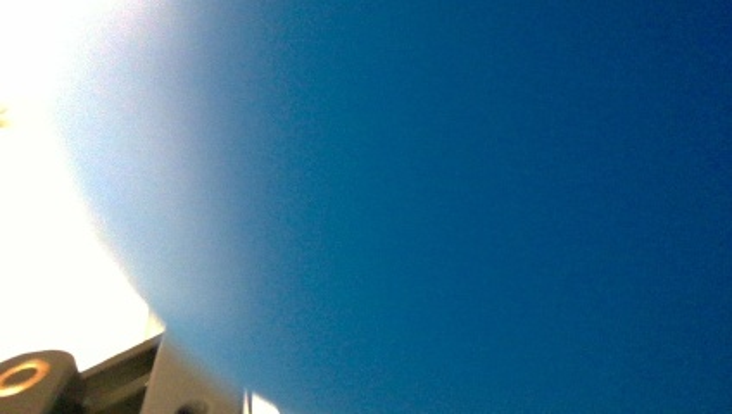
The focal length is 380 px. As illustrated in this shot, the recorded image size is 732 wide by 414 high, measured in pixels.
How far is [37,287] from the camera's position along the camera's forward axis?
0.294 m

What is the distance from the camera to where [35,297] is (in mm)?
289

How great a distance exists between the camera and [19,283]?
29.6 centimetres

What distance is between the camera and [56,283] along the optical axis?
29.9 cm

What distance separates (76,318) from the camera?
28.6 cm
